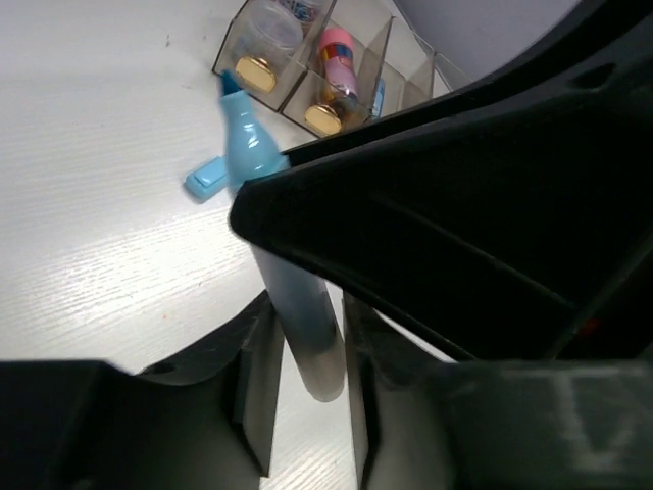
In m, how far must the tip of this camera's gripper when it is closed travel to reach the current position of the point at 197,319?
0.180

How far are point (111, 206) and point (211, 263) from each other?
85 millimetres

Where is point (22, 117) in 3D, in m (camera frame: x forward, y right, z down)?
(0.287, -0.223, -0.097)

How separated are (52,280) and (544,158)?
0.951 ft

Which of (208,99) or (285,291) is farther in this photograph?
(208,99)

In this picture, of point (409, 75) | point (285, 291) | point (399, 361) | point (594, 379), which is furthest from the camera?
point (409, 75)

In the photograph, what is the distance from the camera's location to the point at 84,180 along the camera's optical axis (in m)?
0.293

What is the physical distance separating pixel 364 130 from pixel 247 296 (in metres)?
0.241

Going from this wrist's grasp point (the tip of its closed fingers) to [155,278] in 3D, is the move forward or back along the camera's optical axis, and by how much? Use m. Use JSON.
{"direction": "forward", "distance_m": 0.145}

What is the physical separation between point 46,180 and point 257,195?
0.866 feet

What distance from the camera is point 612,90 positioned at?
6.9 cm

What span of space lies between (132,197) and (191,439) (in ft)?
0.958

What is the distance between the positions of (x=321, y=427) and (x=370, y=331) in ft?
0.831

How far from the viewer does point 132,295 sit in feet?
0.922

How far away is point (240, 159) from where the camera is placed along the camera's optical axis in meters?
0.097

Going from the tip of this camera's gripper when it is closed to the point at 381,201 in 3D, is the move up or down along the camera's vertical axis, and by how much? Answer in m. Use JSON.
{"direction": "up", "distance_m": 0.027}

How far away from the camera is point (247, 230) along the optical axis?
98 millimetres

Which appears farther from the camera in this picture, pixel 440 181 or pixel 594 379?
pixel 440 181

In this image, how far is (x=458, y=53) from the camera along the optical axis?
698 mm

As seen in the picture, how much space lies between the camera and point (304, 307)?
11.5 cm

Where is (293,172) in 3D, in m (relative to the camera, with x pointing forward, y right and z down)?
(0.092, -0.008, -0.018)

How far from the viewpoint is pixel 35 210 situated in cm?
26.8

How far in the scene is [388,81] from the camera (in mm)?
569

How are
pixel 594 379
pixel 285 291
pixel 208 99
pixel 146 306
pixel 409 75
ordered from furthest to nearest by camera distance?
pixel 409 75
pixel 208 99
pixel 146 306
pixel 285 291
pixel 594 379

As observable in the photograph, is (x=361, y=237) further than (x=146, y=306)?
No

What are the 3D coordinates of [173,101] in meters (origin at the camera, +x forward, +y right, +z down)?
(0.363, -0.142, -0.136)

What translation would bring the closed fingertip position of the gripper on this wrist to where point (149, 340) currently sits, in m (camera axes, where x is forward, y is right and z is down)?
(0.126, -0.119, 0.046)
